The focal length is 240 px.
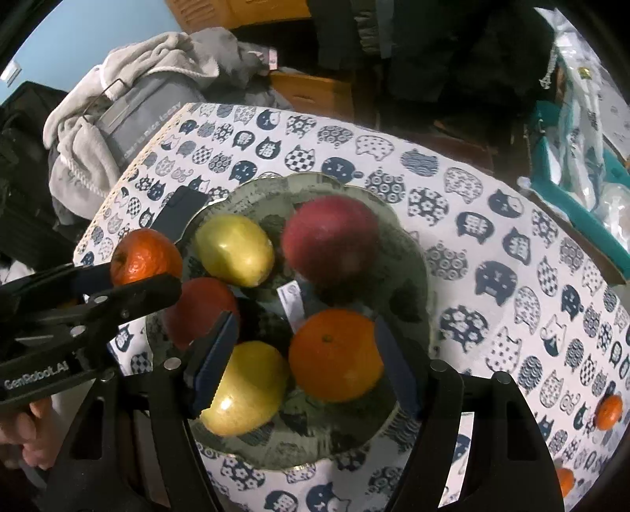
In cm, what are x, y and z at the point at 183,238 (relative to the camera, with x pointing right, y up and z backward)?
(-12.4, 1.6, -22.8)

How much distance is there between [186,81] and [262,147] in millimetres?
299

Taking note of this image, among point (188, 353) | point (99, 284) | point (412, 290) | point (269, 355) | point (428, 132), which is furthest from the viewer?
point (428, 132)

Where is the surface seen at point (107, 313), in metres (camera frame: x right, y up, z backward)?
(-0.086, -0.025, -0.078)

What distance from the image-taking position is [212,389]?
78 millimetres

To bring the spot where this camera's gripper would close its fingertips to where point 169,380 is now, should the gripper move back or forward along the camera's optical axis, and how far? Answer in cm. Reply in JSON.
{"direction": "back", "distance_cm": 6.6}

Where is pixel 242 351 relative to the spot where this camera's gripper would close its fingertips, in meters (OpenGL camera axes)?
(-0.045, -0.032, -0.030)

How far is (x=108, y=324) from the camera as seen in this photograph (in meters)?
0.077

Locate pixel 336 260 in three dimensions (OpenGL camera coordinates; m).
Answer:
(0.022, -0.004, -0.168)

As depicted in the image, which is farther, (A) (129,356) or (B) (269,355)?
(A) (129,356)

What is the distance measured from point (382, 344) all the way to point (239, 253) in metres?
0.135

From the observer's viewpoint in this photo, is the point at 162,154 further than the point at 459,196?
Yes

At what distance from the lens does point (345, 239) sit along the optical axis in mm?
163

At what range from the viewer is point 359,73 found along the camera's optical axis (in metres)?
0.509

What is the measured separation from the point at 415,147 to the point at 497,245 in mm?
133

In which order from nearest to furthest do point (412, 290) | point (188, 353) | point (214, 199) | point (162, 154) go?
point (188, 353), point (412, 290), point (214, 199), point (162, 154)

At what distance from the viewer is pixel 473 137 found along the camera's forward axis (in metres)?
0.485

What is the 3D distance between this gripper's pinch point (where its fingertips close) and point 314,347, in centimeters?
2.5

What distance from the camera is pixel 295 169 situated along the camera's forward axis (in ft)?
0.900

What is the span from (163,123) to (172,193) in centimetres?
21.4

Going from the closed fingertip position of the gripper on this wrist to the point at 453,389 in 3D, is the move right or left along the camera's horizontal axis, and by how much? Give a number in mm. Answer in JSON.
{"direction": "right", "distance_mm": 46}

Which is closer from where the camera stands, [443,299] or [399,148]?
[443,299]

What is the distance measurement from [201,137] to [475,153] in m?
0.625

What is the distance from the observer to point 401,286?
7.64 inches

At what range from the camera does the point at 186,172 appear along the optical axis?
1.076ft

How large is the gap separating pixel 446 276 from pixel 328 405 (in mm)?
145

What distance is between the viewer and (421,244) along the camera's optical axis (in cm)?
20.3
